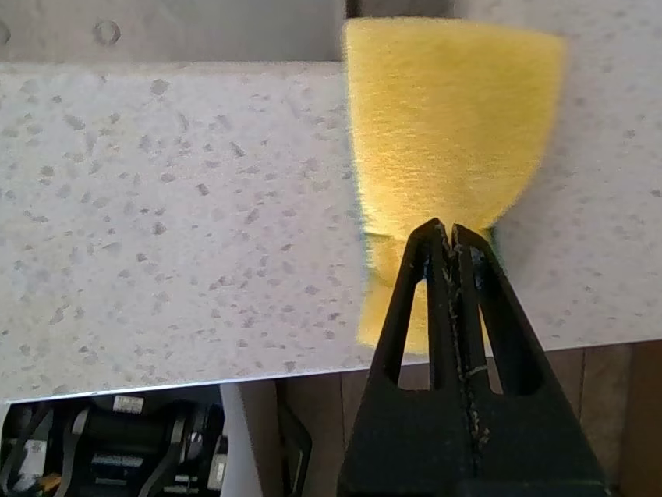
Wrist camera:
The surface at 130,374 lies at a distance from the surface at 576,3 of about 18 centimeters.
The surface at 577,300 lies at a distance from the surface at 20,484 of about 94 centimeters.
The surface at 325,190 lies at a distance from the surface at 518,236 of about 7 centimeters.
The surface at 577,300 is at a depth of 16 centimeters.
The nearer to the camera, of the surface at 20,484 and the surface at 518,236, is the surface at 518,236.
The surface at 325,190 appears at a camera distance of 16 centimeters.
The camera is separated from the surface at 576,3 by 15 centimeters.
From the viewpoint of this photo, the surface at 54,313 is 16 centimeters away.
